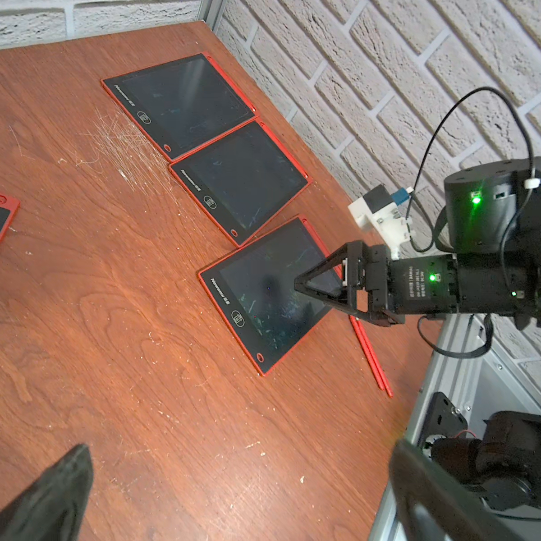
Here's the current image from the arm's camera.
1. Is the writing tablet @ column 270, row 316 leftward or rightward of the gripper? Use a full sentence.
To bring the tool in line with the writing tablet @ column 270, row 316, nudge it right.
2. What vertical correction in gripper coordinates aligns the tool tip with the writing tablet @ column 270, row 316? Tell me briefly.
It's 0.132 m down in the gripper's frame.
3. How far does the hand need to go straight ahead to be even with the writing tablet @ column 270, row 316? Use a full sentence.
In the gripper's forward direction, the gap from the tips to the writing tablet @ column 270, row 316 measures 0.269 m.
